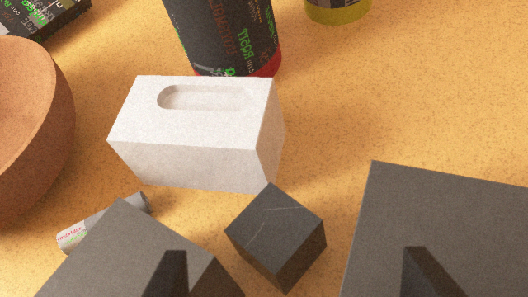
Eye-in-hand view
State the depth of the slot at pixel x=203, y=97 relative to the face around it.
0.6 cm.
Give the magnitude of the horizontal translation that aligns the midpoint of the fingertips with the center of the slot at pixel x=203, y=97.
12.2 cm.
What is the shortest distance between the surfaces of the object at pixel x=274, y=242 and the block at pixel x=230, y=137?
1.0 cm.
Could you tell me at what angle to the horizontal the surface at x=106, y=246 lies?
0°.
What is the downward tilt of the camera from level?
54°.
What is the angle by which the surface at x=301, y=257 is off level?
90°.
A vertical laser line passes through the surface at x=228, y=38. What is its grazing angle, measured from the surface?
0°.
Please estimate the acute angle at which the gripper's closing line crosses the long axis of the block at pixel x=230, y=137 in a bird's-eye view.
12°.
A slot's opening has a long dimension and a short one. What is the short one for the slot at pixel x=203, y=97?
1.7 cm.
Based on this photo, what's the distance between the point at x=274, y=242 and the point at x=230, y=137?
5.4 cm.
